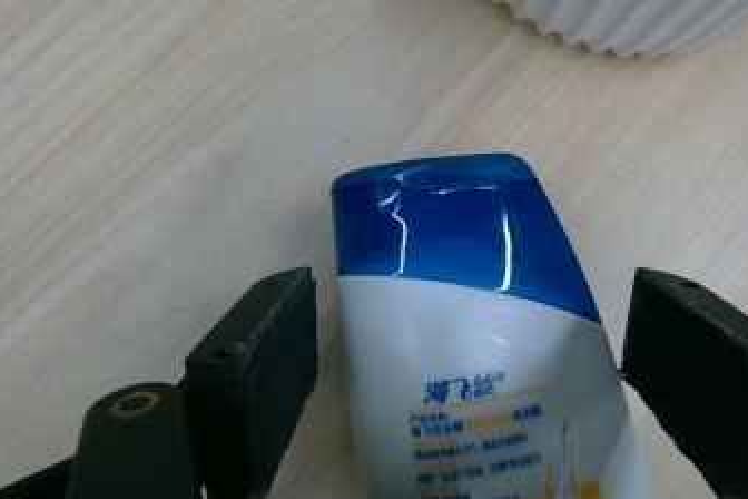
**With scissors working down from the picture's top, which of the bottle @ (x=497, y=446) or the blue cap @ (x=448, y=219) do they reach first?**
The blue cap.

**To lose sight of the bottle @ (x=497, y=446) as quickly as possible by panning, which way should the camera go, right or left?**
Left.

